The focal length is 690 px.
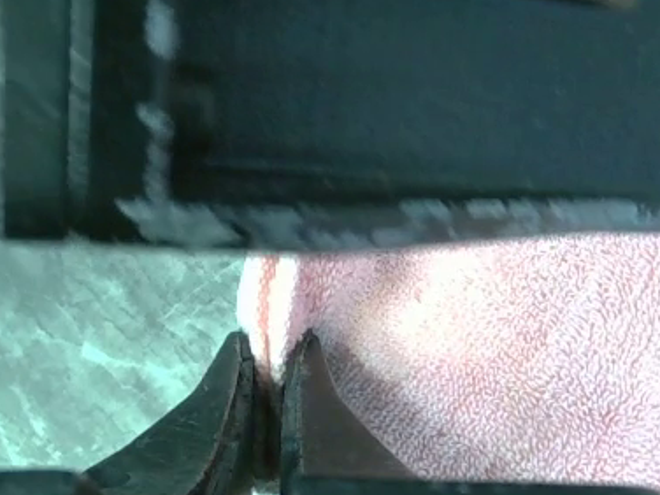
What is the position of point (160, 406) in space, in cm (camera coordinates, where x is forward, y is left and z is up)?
(21.3, 5.3, -5.0)

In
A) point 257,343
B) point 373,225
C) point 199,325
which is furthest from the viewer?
point 199,325

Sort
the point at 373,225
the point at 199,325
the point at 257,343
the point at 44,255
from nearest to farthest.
the point at 373,225 → the point at 257,343 → the point at 199,325 → the point at 44,255

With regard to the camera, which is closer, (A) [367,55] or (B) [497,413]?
(A) [367,55]

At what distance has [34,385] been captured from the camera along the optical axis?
234mm

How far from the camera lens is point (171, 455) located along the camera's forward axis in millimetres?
81

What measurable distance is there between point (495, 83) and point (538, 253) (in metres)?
0.079

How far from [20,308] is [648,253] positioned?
0.194 meters

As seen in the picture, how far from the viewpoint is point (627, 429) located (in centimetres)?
14.6

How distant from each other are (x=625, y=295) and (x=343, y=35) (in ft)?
0.336

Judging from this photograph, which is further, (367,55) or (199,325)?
(199,325)

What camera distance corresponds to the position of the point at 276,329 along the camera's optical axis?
13.4 centimetres

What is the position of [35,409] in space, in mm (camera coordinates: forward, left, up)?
(235, 103, -57)

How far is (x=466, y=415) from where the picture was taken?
0.150m

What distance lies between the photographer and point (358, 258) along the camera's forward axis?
13.5 centimetres

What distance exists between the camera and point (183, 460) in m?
0.079

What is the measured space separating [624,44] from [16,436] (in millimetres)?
237

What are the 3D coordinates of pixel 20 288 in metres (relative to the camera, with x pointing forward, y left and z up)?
(0.231, 0.106, -0.014)

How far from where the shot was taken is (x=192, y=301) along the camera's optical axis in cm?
20.3

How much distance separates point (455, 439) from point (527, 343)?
2.6 centimetres

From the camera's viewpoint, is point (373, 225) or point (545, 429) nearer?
point (373, 225)

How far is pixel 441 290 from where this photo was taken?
0.141 meters

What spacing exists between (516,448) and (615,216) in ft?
0.289
